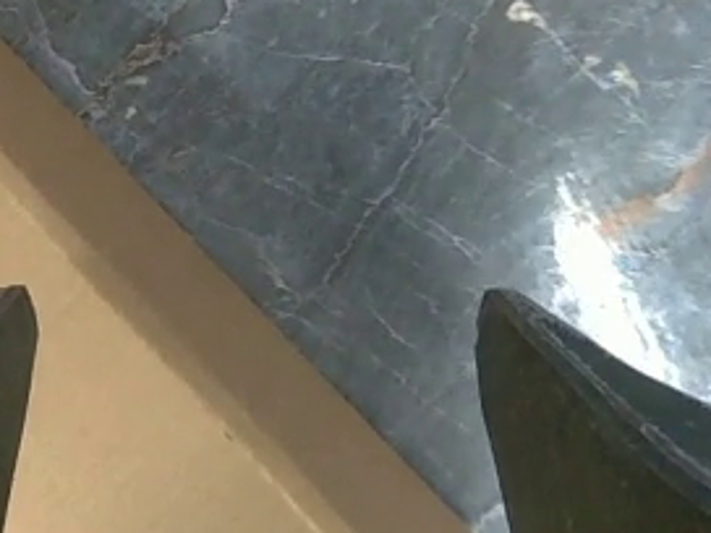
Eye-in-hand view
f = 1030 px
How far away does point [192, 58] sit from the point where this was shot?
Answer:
~22.2 cm
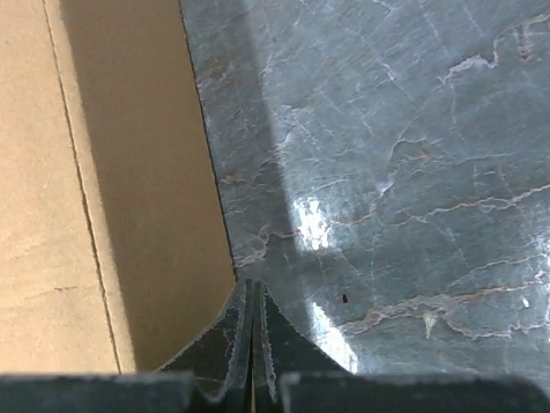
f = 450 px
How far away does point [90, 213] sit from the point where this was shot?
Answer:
~11.9 cm
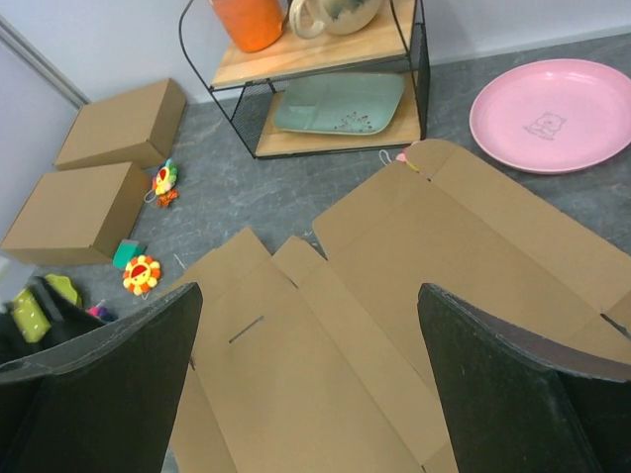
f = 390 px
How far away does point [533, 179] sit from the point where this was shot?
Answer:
~50.0 cm
